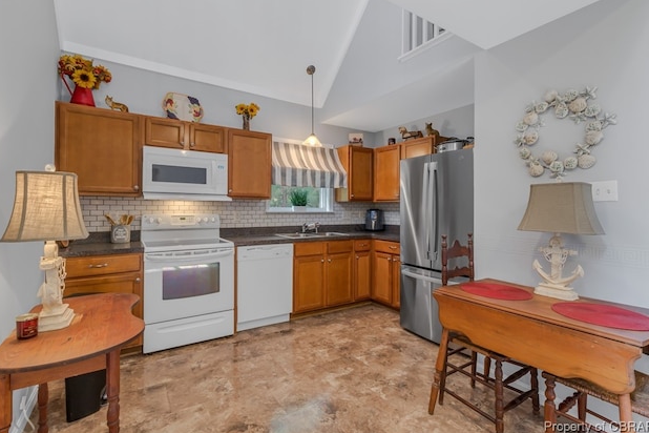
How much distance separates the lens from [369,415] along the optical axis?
6.58 feet

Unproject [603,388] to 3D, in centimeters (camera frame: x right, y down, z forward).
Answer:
(126, 77, 140)

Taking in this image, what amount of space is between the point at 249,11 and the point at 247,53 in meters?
0.46

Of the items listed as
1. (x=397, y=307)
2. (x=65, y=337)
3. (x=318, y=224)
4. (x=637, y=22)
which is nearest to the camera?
(x=65, y=337)

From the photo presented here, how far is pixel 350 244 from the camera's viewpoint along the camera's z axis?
410 centimetres

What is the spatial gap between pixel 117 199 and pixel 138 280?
102cm

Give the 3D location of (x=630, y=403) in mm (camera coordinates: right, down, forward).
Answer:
(1322, 805, 1337)

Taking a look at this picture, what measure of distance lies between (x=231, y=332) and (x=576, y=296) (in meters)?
2.94

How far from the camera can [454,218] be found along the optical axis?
2902 millimetres

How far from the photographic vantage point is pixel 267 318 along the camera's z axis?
354cm

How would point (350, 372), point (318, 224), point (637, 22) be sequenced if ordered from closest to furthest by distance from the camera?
1. point (637, 22)
2. point (350, 372)
3. point (318, 224)

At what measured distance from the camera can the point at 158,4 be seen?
3.04 metres

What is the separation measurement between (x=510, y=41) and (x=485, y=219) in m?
1.37

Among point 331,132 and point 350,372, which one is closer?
point 350,372

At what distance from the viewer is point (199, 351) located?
9.49ft

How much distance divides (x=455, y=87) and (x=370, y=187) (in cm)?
186

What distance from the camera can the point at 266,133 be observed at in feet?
12.3

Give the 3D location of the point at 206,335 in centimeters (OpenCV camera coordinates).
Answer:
(-119, 120, 308)

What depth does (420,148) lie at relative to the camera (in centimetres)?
397

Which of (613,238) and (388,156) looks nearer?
(613,238)

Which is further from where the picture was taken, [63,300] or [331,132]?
[331,132]

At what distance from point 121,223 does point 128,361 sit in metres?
1.33

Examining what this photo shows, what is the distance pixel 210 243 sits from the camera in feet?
10.5
